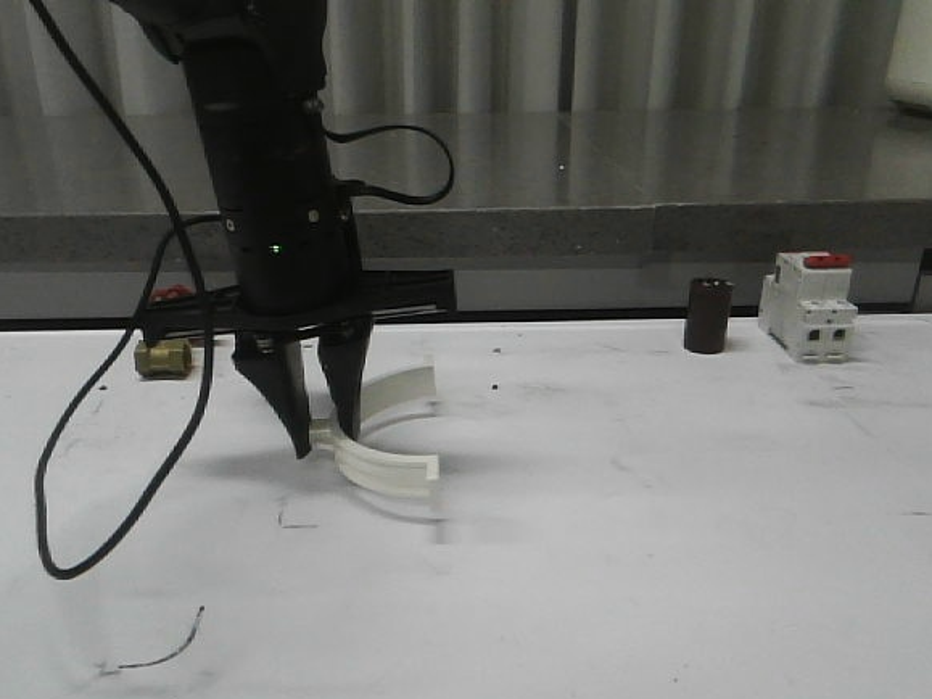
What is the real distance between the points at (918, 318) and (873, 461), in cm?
27.5
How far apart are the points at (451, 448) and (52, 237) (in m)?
0.380
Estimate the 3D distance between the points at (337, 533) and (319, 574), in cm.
3.2
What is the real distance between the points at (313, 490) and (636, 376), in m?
0.250
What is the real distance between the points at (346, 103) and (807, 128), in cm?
70.8
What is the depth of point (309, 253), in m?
0.375
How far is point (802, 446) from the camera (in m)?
0.468
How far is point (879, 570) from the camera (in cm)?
36.5
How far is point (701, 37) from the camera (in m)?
1.248
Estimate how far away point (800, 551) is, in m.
0.378
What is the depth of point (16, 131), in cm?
127.1
